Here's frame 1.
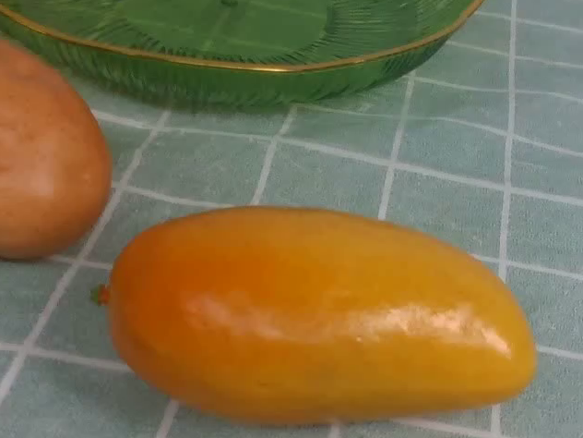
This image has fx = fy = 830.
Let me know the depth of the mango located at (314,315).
209 millimetres or so.
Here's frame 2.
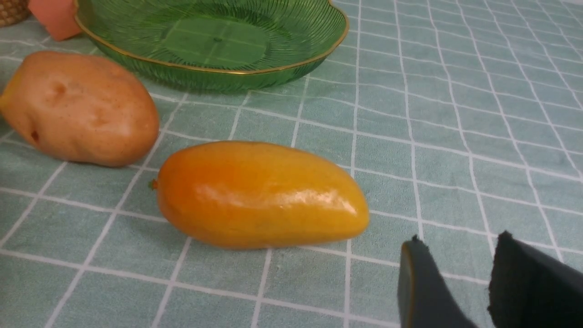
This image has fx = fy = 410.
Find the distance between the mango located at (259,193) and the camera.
The camera is 209 millimetres from the mango located at (259,193).
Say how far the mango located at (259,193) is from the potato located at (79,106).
Roughly 120 millimetres.
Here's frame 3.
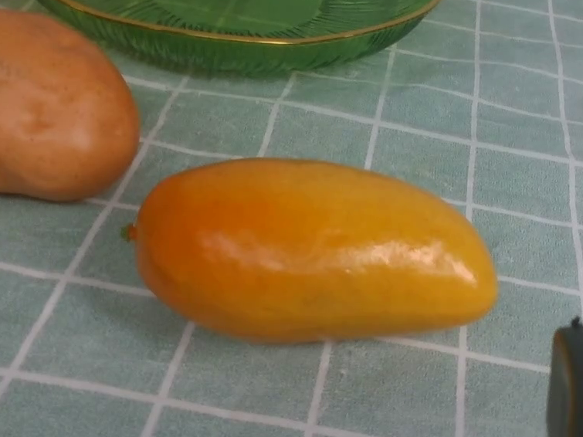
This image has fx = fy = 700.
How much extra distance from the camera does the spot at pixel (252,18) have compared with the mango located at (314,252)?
The gap is 187 millimetres.
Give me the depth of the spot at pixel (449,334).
Roughly 250 millimetres.
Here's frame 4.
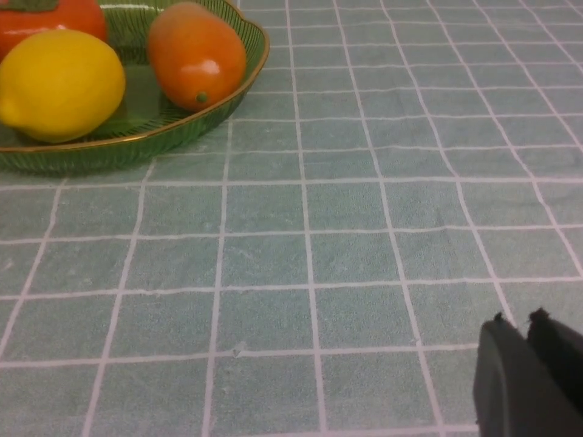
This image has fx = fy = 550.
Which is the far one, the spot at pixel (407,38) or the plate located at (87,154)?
The spot at pixel (407,38) is further away.
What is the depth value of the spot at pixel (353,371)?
Its depth is about 242 millimetres.
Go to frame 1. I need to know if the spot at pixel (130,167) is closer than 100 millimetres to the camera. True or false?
False.
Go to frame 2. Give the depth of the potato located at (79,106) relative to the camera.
About 239 millimetres from the camera.
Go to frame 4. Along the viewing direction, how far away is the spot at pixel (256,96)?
About 415 millimetres.
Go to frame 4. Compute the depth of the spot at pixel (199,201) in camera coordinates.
The camera is 325 millimetres from the spot at pixel (199,201).
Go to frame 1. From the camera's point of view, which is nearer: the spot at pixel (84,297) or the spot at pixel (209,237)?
Closer: the spot at pixel (209,237)
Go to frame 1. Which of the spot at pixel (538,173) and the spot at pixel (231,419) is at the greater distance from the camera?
The spot at pixel (538,173) is the more distant one.
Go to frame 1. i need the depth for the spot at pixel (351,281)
It's about 214 millimetres away.
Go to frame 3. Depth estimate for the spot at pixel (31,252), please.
Roughly 269 millimetres from the viewpoint.
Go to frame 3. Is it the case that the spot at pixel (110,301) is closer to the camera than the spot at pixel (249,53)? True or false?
True.
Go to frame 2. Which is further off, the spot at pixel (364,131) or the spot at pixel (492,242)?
The spot at pixel (364,131) is further.
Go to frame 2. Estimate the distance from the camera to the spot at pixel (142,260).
Roughly 230 millimetres.
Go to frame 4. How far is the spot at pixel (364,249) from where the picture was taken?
That's 297 millimetres.
